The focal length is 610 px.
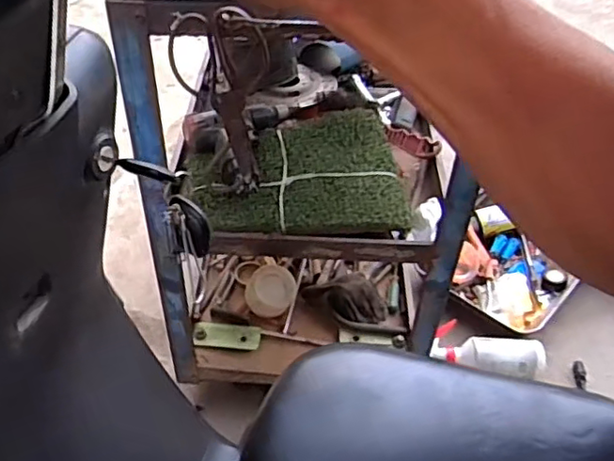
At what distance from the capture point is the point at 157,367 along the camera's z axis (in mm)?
623

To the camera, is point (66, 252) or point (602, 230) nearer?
point (602, 230)

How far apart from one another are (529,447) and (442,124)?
0.597ft

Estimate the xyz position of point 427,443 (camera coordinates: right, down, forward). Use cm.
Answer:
(6.6, 11.7, 33.8)

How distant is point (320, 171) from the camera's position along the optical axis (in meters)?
0.86

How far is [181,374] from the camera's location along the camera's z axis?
3.185 feet

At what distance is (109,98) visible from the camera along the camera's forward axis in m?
0.37

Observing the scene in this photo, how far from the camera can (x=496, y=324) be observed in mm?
1151

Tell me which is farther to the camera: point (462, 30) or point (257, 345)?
point (257, 345)

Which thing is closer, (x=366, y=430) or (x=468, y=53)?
(x=468, y=53)

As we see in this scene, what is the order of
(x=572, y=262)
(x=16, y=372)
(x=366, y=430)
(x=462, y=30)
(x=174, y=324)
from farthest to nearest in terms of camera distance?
1. (x=174, y=324)
2. (x=16, y=372)
3. (x=366, y=430)
4. (x=572, y=262)
5. (x=462, y=30)

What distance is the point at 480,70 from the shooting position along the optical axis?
23.7cm

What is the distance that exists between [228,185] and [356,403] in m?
0.51

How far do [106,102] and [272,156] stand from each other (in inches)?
20.93

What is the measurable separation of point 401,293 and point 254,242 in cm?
42.7

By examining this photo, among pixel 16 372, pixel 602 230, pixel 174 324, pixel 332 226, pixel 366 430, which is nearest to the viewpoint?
pixel 602 230

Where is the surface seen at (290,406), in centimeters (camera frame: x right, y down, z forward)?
(-1.0, 10.5, 36.4)

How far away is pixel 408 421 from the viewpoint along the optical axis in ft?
1.14

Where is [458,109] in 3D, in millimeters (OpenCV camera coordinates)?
(62, -50, 253)

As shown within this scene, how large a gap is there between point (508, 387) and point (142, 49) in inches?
18.14

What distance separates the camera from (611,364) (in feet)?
3.59

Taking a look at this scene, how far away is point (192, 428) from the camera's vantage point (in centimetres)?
65.5

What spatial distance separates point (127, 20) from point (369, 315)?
67.8cm
